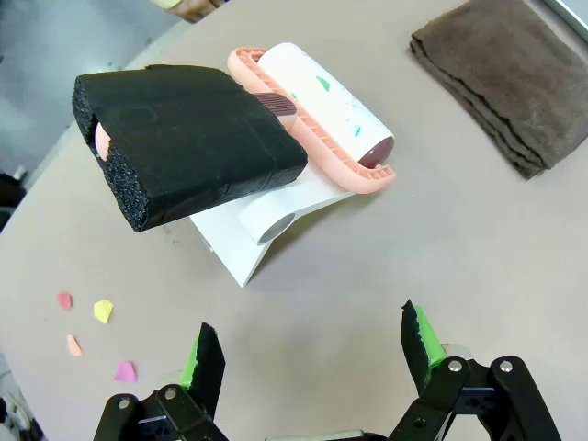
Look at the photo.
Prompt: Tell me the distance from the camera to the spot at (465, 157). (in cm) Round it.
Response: About 23 cm

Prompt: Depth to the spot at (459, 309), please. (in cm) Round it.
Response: About 22 cm

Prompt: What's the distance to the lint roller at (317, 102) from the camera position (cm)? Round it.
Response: About 19 cm

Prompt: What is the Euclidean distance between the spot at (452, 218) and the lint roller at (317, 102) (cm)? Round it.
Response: About 13 cm

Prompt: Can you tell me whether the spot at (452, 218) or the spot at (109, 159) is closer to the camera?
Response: The spot at (109, 159)

